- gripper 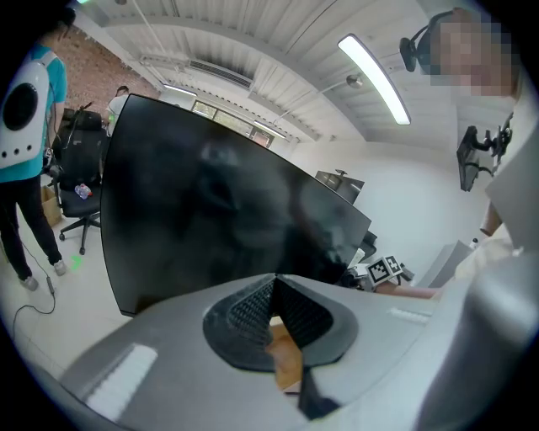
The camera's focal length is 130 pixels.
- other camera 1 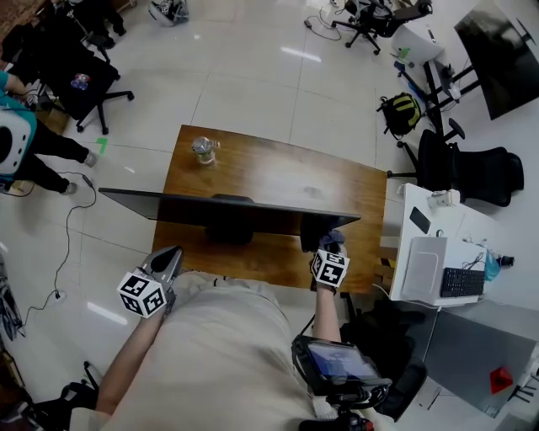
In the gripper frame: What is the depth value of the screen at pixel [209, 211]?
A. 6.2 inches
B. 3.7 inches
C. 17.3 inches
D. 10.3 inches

A

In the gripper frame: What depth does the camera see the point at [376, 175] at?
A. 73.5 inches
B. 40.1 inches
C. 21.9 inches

A

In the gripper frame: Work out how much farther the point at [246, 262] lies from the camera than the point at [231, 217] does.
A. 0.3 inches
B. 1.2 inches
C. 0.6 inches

B

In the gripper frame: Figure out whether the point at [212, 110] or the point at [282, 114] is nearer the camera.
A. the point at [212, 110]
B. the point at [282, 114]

B

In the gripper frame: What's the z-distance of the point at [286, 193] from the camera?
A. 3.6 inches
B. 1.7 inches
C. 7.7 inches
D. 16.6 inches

C

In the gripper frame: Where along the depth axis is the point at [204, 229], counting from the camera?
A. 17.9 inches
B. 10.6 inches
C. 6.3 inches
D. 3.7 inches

C

